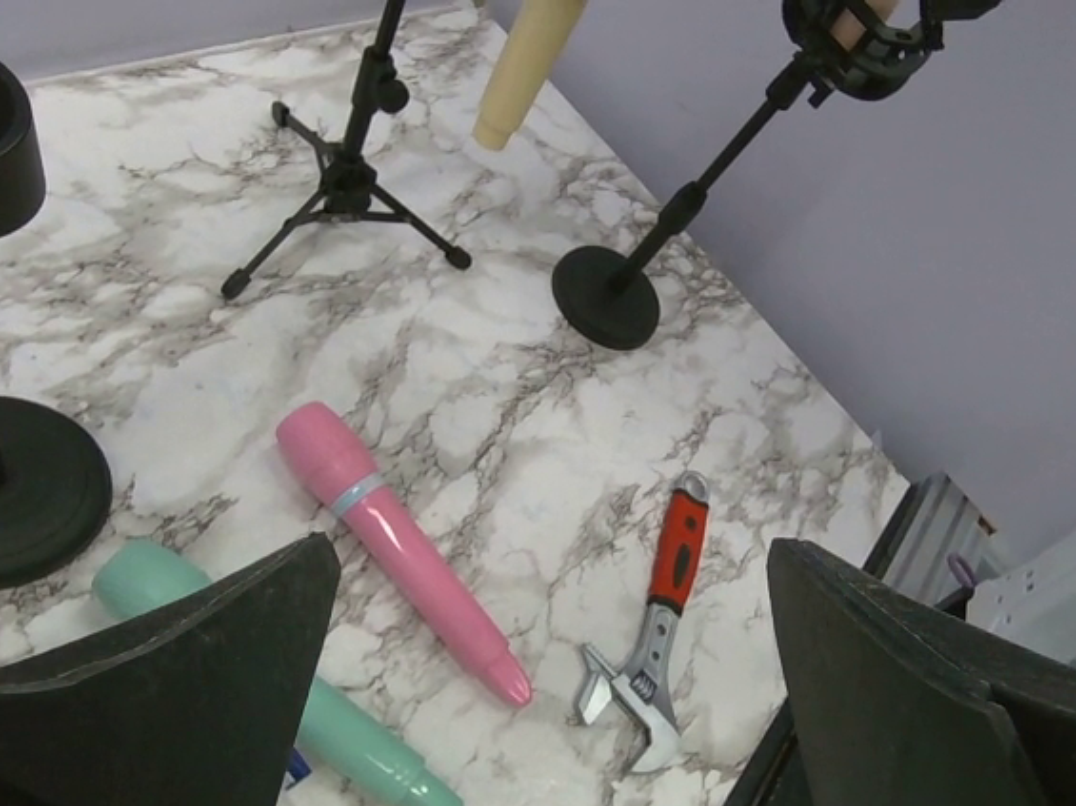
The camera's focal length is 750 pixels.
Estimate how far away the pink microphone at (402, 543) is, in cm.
47.1
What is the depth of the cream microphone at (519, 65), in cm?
47.4
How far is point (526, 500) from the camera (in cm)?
56.6
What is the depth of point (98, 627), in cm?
39.9
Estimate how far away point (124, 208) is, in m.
0.511
